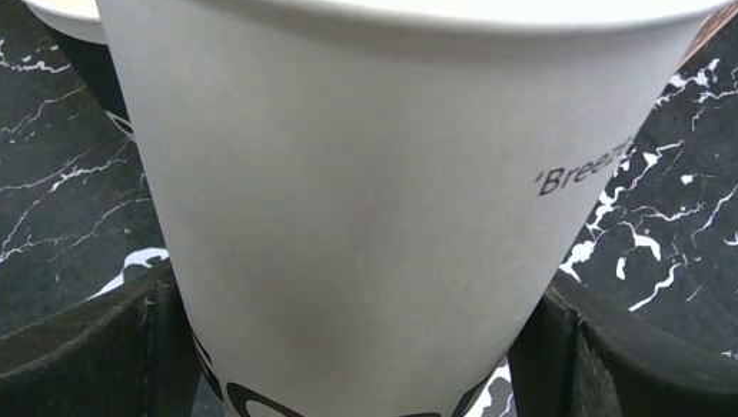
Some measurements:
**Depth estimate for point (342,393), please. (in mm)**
97

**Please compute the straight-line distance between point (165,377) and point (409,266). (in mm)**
66

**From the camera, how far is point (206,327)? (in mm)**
101

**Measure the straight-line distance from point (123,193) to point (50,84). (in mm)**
74

